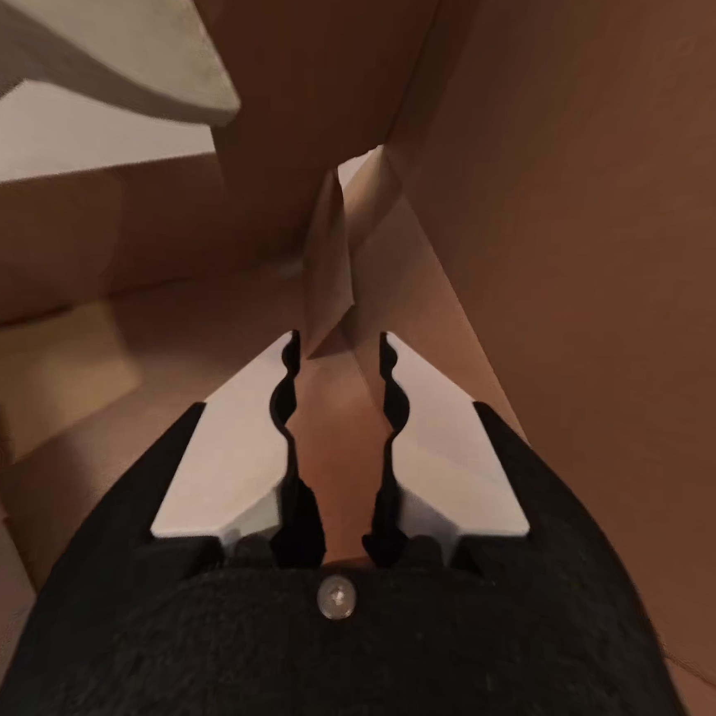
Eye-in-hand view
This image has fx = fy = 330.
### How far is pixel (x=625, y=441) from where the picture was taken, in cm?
13.1 cm.

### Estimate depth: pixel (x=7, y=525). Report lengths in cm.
Pixel (x=7, y=525) sits about 16.5 cm away.

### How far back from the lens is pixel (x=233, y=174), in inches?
That's 6.0 in.

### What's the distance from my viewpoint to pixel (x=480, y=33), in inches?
Maybe 4.6 in.

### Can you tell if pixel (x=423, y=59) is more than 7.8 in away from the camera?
No

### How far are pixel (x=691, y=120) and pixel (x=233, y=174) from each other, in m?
It comes to 0.156 m.

